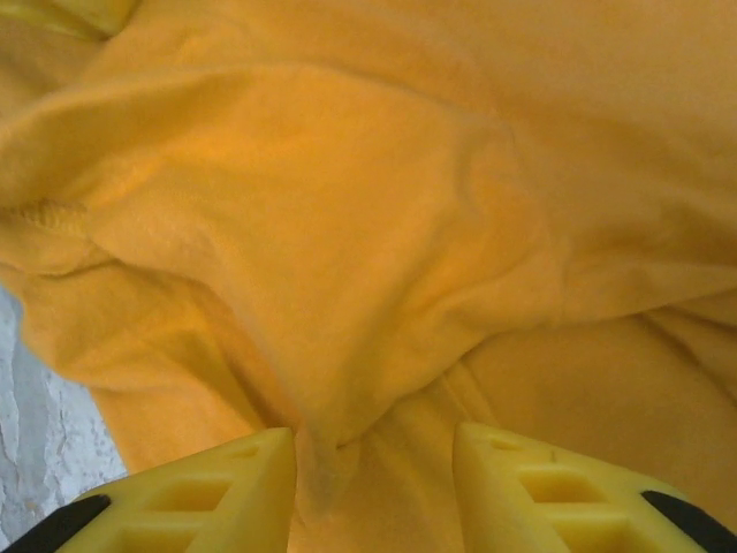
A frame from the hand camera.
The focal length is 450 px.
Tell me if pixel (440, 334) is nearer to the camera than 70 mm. no
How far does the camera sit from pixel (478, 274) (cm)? It's about 12.9 cm away.
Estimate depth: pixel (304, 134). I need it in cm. 13.2 cm from the camera.
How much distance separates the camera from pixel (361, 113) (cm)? Close to 13.1 cm.
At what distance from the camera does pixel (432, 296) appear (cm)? It's about 12.8 cm away.
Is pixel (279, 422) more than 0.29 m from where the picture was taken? no
